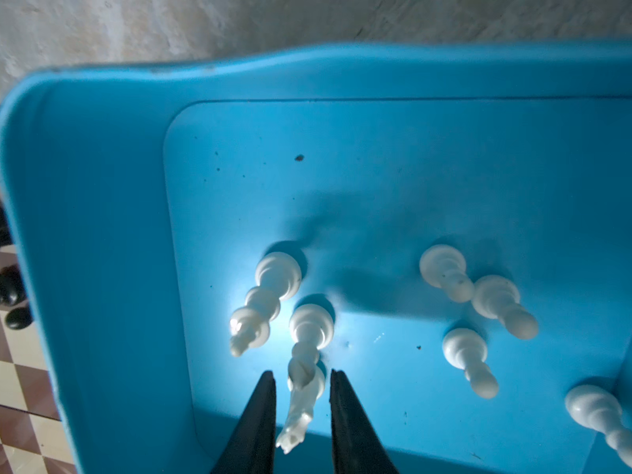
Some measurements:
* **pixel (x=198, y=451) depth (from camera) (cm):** 14.9
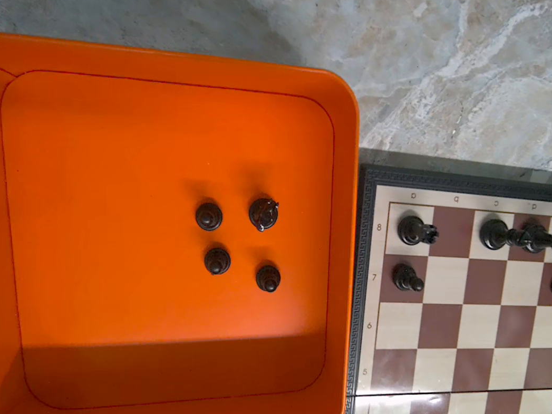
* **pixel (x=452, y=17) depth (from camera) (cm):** 23.9
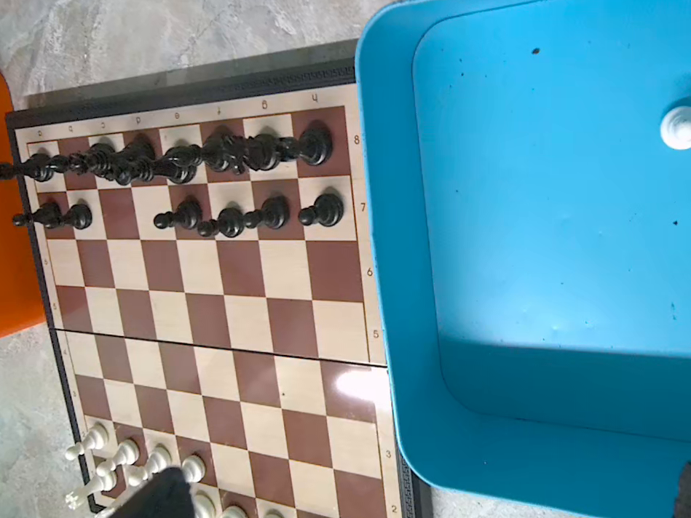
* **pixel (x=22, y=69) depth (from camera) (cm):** 38.2
